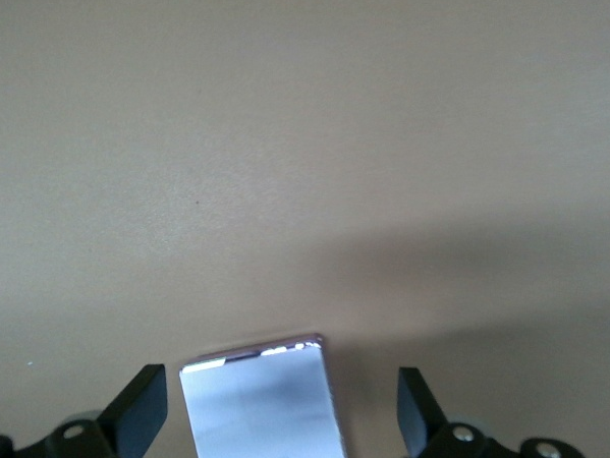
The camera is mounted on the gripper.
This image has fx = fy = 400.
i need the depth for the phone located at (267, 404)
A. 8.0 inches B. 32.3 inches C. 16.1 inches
A. 8.0 inches
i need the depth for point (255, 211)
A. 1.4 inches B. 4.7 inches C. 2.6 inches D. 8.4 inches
D. 8.4 inches
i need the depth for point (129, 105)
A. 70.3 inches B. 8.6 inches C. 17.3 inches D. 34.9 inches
B. 8.6 inches
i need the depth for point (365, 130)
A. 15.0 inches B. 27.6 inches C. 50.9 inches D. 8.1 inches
D. 8.1 inches
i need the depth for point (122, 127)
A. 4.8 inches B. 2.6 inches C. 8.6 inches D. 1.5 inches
C. 8.6 inches
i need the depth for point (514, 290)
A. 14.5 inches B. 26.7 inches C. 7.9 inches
C. 7.9 inches
